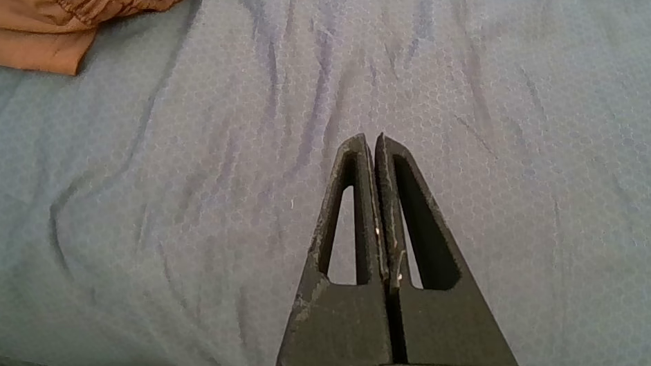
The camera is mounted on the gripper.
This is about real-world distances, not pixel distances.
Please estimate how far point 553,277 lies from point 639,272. Around 5.3 cm, point to point.
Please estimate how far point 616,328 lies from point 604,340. Around 0.9 cm, point to point.
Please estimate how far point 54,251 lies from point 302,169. Around 17.3 cm, point to point.
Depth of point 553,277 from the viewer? Point 553,277 sits about 24.5 cm away.
